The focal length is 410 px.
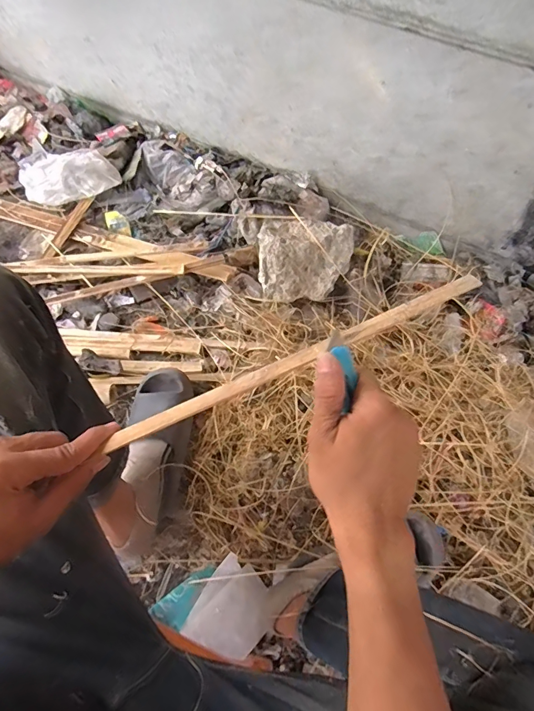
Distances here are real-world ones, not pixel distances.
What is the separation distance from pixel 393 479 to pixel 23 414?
0.349 meters

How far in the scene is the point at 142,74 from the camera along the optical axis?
1.042 metres

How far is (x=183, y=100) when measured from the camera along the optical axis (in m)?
1.065

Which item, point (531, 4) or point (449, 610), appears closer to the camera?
point (449, 610)

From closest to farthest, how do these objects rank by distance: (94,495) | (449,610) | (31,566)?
(31,566)
(449,610)
(94,495)

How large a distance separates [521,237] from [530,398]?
365mm

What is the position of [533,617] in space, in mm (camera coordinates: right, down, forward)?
(432, 426, 672)

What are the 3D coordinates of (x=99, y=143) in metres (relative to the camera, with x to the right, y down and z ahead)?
(-0.468, -0.593, 1.156)

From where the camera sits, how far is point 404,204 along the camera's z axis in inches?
39.63

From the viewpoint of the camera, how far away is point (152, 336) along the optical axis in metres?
0.899

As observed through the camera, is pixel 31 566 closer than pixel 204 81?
Yes

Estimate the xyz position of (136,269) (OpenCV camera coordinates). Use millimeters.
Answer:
(-299, -197, 948)

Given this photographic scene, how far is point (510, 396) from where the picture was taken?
2.804ft

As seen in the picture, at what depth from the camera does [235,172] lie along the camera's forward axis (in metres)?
1.080

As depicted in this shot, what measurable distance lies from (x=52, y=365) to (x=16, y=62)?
122.0 centimetres

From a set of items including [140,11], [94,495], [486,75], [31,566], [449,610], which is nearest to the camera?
[31,566]

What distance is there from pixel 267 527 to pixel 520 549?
445 millimetres

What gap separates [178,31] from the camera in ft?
3.010

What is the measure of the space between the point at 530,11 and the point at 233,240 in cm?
68.5

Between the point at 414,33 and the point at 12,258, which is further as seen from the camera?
the point at 12,258

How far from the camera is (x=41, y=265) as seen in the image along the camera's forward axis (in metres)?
0.944

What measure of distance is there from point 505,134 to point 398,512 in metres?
0.810

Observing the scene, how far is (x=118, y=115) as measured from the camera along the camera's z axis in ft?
3.873
